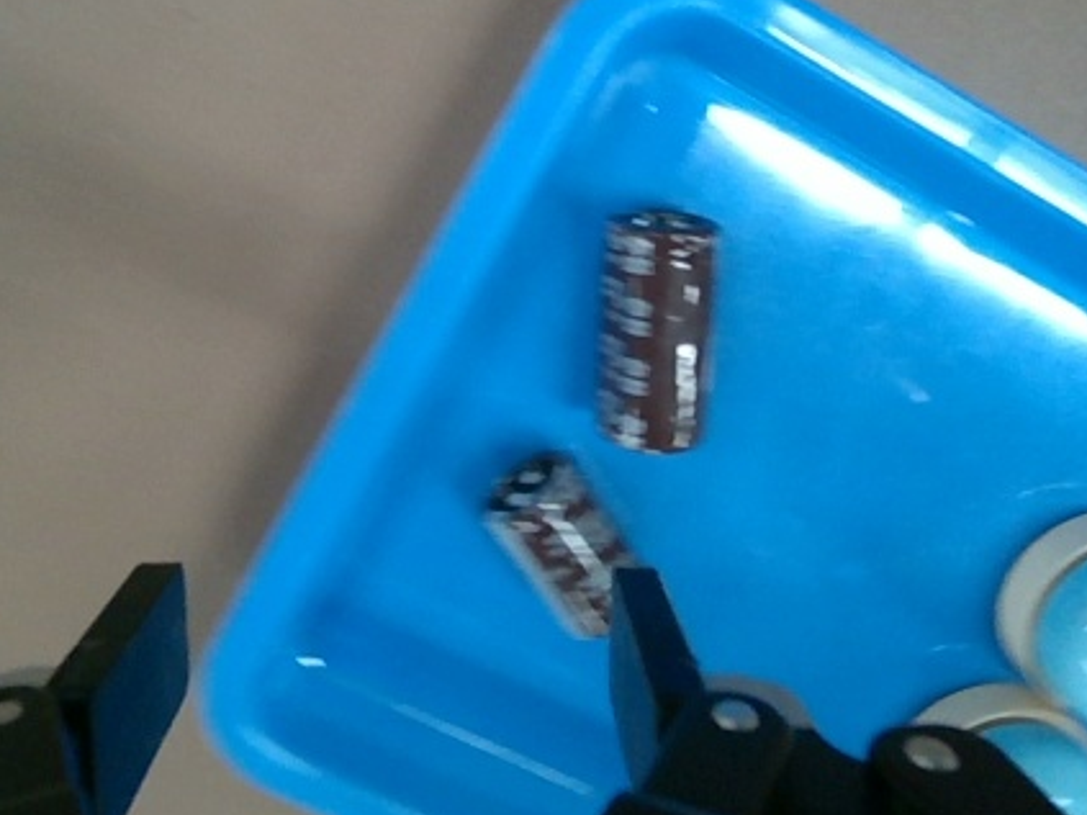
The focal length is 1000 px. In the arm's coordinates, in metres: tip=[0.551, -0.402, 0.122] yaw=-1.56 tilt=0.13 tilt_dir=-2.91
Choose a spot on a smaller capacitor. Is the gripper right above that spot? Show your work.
Smaller capacitor: at (556, 538)
Spot straight below the gripper: (407, 424)
Offset right in the image ≈ 0.039 m
Offset up in the image ≈ -0.034 m
Image right, in the arm's axes = (cos(yaw), sin(yaw)) = (cos(-1.56), sin(-1.56)) = (0.011, -1.000)
Image up, in the arm's axes = (-sin(yaw), cos(yaw)) = (1.000, 0.011)
Move = offset right × image right + offset up × image up = 0.039 × (0.011, -1.000) + (-0.034) × (1.000, 0.011) = (-0.034, -0.039) m
Target = tip + move = (0.551, -0.402) + (-0.034, -0.039) = (0.517, -0.441) m
Distance to move = √((-0.034)² + (-0.039)²) = 0.052 m
Lined up (within 0.02 m)? 0.052 ≥ 0.02, so no
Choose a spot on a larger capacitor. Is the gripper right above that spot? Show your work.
Larger capacitor: at (656, 330)
Spot straight below the gripper: (407, 424)
Offset right in the image ≈ 0.065 m
Offset up in the image ≈ 0.022 m
Image right, in the arm's axes = (cos(yaw), sin(yaw)) = (cos(-1.56), sin(-1.56)) = (0.011, -1.000)
Image up, in the arm's axes = (-sin(yaw), cos(yaw)) = (1.000, 0.011)
Move = offset right × image right + offset up × image up = 0.065 × (0.011, -1.000) + 0.022 × (1.000, 0.011) = (0.023, -0.065) m
Target = tip + move = (0.551, -0.402) + (0.023, -0.065) = (0.574, -0.467) m
Distance to move = √(0.023² + (-0.065)²) = 0.069 m
Lined up (within 0.02 m)? 0.069 ≥ 0.02, so no
